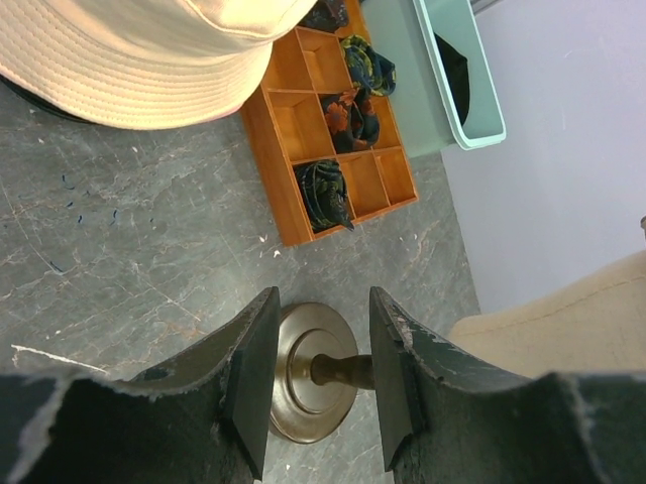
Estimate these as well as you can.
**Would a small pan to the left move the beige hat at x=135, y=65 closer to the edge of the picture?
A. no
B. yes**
A

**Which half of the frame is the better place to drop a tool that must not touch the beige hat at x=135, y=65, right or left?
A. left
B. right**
B

